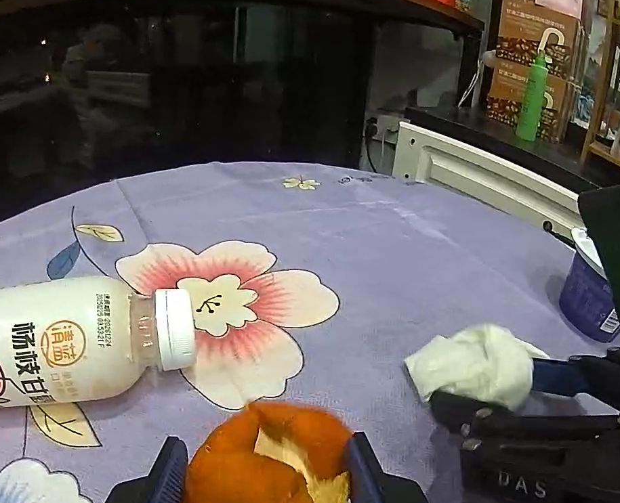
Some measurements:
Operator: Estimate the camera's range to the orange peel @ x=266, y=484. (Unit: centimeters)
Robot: roughly 9.9 cm
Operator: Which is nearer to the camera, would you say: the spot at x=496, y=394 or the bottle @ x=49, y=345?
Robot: the bottle @ x=49, y=345
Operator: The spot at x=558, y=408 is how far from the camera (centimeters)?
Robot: roughly 20.4 cm
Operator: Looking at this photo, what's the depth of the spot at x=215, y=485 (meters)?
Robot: roughly 0.097 m
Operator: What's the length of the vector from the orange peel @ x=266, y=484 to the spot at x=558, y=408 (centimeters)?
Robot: roughly 19.6 cm
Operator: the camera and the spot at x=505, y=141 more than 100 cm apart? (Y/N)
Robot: N
